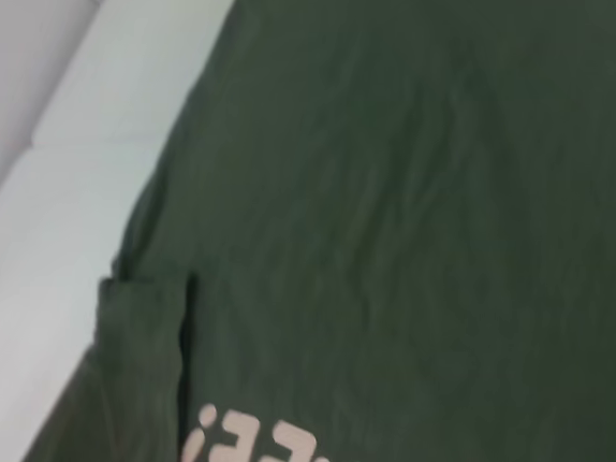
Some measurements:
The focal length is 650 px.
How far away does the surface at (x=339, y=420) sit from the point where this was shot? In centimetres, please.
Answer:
34.5 centimetres
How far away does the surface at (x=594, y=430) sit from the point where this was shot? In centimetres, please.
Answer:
26.8 centimetres
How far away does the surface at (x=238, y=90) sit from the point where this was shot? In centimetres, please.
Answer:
56.6 centimetres
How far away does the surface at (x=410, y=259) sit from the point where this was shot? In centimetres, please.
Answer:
36.7 centimetres
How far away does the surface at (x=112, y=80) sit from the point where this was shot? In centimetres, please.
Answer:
74.8 centimetres
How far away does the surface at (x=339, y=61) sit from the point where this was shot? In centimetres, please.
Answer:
49.9 centimetres
